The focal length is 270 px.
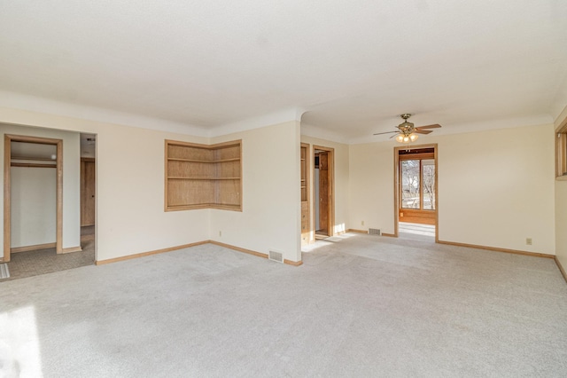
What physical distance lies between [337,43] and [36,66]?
9.65ft

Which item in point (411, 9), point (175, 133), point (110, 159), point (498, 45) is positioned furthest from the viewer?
point (175, 133)

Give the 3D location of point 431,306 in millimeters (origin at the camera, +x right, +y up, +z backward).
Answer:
(1529, -1209, -2740)

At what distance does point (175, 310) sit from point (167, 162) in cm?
326

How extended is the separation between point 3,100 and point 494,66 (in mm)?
5796

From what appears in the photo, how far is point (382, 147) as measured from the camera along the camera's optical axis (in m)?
6.50

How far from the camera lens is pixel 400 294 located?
3047 millimetres

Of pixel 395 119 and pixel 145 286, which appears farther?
pixel 395 119

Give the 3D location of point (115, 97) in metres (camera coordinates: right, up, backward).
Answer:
(-2.27, 1.24, -3.59)

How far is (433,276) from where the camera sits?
3.62 meters

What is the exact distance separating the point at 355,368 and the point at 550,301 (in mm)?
2568

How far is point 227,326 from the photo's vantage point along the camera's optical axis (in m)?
2.37

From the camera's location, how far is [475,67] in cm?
273

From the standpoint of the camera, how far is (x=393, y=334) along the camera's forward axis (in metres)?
2.23

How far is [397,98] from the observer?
145 inches

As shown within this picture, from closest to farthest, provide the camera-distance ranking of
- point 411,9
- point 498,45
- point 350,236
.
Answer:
point 411,9 < point 498,45 < point 350,236

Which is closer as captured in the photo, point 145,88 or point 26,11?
point 26,11

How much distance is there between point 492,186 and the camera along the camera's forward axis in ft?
16.7

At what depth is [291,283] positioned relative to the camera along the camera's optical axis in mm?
3395

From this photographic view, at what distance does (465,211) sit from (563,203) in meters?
1.60

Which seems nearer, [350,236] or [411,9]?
[411,9]

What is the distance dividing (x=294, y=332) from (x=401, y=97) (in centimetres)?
321

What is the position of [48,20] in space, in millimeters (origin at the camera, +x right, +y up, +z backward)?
(-1698, 1212, -1920)
